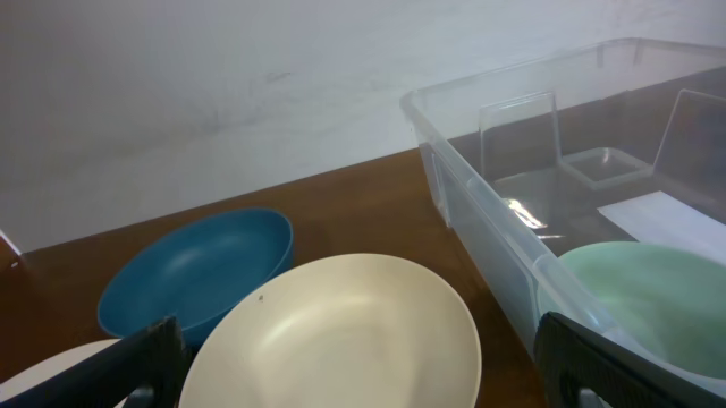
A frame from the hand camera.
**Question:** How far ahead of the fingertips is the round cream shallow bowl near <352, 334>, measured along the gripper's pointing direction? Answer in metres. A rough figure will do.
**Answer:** 0.16 metres.

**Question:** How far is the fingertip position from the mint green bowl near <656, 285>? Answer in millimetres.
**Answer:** 258 millimetres.

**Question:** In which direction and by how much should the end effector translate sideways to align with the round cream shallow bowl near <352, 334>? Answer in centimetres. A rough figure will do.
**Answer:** 1 centimetre left.

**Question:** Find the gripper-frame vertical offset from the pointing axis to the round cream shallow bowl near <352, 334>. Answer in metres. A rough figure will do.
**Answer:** You'd move 0.16 metres down.

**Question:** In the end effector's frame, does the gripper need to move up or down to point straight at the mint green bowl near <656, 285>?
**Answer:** Go down.

